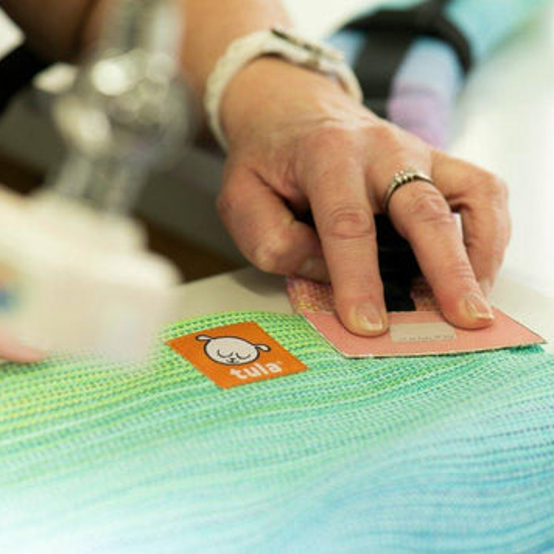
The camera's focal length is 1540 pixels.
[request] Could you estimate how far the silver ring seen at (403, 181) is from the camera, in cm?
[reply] about 60.5 centimetres
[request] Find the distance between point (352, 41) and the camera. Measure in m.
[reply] about 0.814 metres
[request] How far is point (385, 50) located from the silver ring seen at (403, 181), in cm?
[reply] about 21.4 centimetres
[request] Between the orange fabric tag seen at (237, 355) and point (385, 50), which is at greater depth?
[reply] point (385, 50)
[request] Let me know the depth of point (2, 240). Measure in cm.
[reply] about 33.5 centimetres
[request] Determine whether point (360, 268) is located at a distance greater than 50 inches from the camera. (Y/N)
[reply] N
